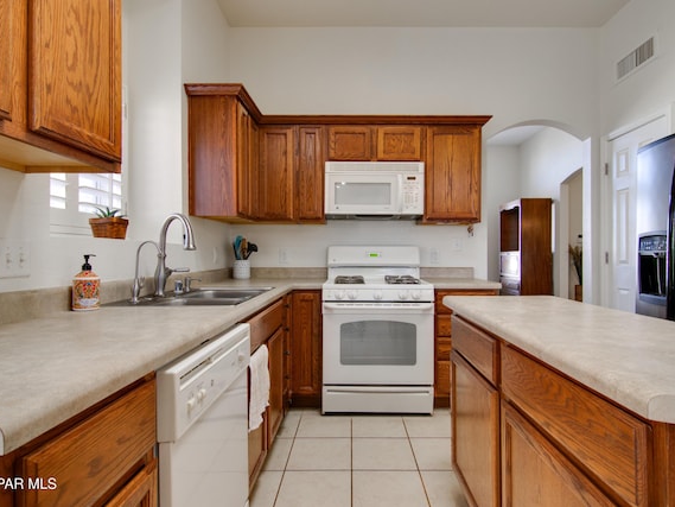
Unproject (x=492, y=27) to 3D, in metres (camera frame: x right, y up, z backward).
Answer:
(1.37, 1.98, -3.26)

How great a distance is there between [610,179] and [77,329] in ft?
12.5

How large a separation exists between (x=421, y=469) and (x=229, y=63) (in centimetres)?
341

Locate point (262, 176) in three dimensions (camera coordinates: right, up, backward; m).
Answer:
(-0.59, 0.61, -3.02)

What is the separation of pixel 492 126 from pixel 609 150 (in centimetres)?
102

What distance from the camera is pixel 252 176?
282 centimetres

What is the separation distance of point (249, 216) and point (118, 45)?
1.58 metres

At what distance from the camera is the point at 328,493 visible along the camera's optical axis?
178 cm

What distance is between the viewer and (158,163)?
241cm

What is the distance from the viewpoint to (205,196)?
8.22 ft

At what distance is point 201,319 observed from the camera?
1225mm

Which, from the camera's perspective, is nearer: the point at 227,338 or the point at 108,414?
the point at 108,414

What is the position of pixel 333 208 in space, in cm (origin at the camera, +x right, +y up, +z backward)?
(-2, 35, -296)

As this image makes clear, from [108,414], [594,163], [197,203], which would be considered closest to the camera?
[108,414]

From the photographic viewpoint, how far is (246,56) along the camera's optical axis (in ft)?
11.0

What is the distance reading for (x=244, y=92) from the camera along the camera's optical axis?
2541mm

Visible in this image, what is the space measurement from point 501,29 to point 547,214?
2.85m

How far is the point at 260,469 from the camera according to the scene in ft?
6.19

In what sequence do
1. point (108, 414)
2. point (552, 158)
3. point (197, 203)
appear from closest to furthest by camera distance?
1. point (108, 414)
2. point (197, 203)
3. point (552, 158)

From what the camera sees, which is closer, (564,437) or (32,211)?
(564,437)

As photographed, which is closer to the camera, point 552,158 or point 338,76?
point 338,76

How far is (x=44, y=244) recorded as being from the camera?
1.36 m

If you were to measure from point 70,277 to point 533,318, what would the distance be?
165cm
